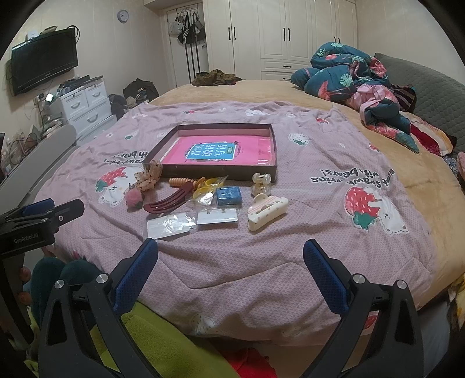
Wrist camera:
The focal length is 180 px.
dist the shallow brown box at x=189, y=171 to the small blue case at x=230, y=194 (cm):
11
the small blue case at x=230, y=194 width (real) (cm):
4
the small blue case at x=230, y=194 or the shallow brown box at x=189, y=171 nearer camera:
small blue case
